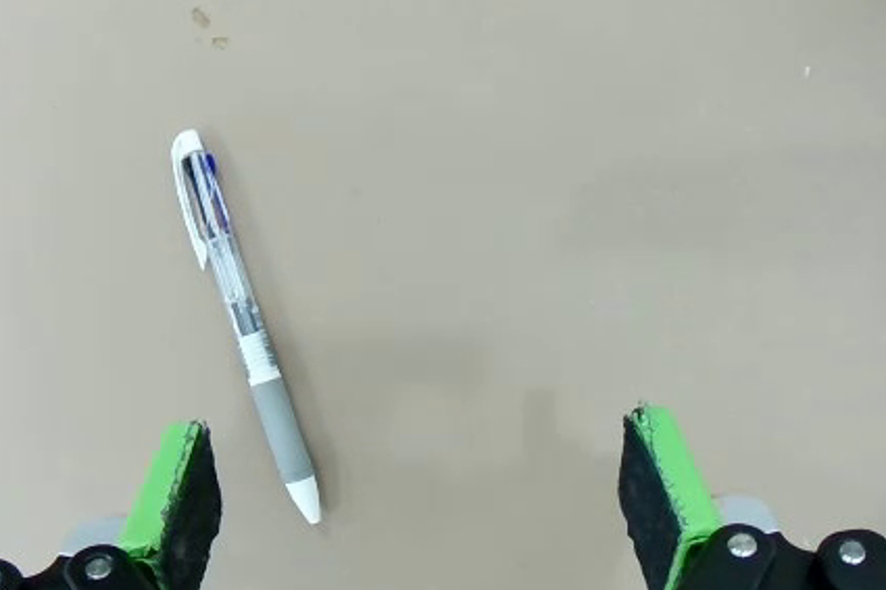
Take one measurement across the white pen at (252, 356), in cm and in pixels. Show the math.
True span ≈ 13.8 cm
Edge pixels: (181, 134), (304, 517)
Span in pixels = √((304 − 181)² + (517 − 134)²) = 402 px
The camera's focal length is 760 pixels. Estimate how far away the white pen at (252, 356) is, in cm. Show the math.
Distance from the camera = focal length × true span ÷ span in pixels = 760 × 13.8 ÷ 402 = 26.1 cm
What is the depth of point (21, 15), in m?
0.281
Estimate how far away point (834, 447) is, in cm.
22.1
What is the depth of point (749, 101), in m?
0.238
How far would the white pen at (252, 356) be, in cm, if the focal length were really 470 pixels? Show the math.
Distance from the camera = focal length × true span ÷ span in pixels = 470 × 13.8 ÷ 402 = 16.1 cm
